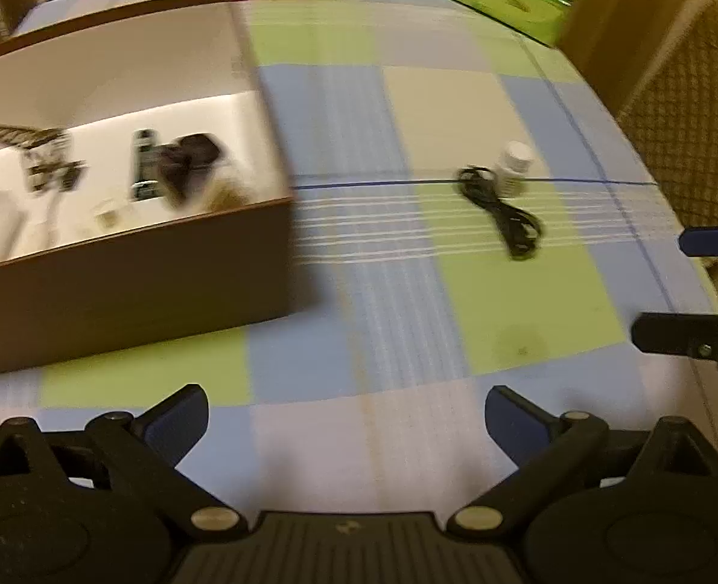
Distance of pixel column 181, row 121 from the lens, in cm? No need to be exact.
The depth is 36 centimeters.
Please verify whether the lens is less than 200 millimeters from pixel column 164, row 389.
no
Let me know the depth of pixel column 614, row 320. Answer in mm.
Pixel column 614, row 320 sits about 327 millimeters away.
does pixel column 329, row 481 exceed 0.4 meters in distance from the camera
no
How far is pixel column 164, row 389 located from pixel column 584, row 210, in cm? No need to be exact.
The distance is about 38 centimeters.
